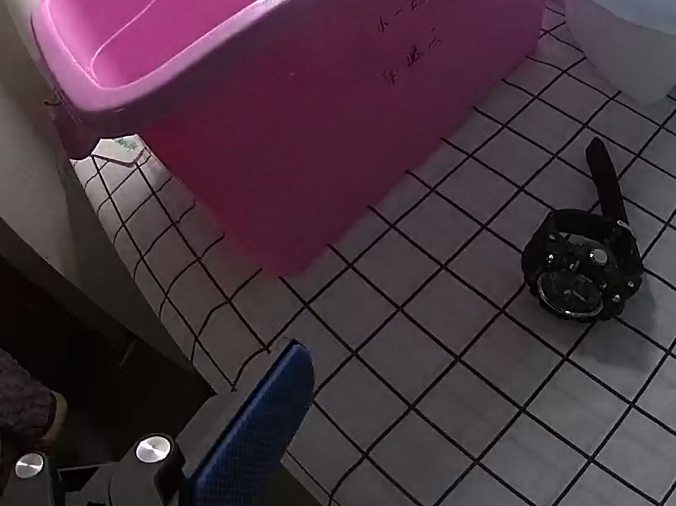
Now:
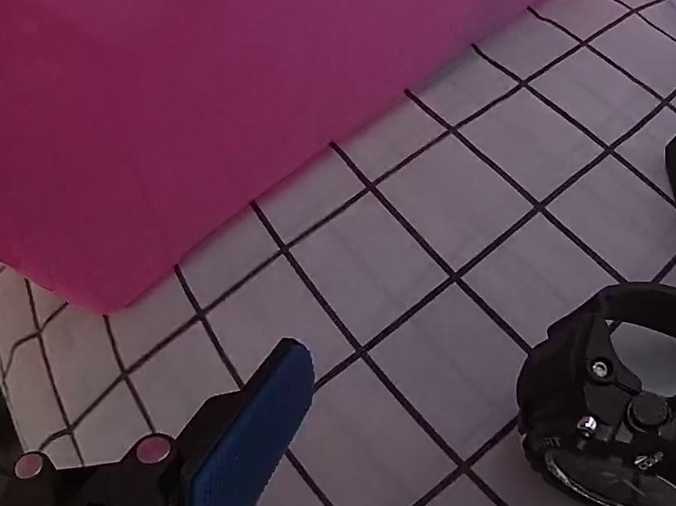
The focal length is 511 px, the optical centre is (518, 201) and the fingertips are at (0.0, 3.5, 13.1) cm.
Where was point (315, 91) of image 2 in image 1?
[402, 145]
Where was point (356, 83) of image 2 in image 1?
[419, 140]
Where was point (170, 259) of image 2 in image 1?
[325, 241]
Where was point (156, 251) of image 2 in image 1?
[316, 238]
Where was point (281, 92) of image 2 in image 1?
[388, 147]
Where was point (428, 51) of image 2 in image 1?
[452, 116]
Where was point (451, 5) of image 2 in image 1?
[462, 90]
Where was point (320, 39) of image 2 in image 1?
[406, 119]
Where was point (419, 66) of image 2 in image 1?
[448, 125]
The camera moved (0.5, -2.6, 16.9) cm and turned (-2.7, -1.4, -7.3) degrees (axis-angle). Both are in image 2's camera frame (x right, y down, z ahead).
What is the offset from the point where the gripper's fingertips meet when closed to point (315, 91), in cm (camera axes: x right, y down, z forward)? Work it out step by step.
Same point in image 1: (402, 145)
Lens distortion: too large to triangulate
Depth ≈ 15.4 cm
Right of the camera ≈ -6.6 cm
Down from the camera ≈ -3.6 cm
Offset = (right, down, depth) - fingertips = (-6.6, -3.6, 15.4) - (0.0, 3.5, 13.1) = (-6.6, -7.1, 2.3) cm
Between the fingers? no
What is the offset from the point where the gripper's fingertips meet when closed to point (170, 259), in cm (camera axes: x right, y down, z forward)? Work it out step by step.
Same point in image 1: (325, 241)
Lens distortion: too large to triangulate
Depth ≈ 14.8 cm
Right of the camera ≈ -12.2 cm
Down from the camera ≈ 2.0 cm
Offset = (right, down, depth) - fingertips = (-12.2, 2.0, 14.8) - (0.0, 3.5, 13.1) = (-12.2, -1.5, 1.7) cm
Between the fingers? no
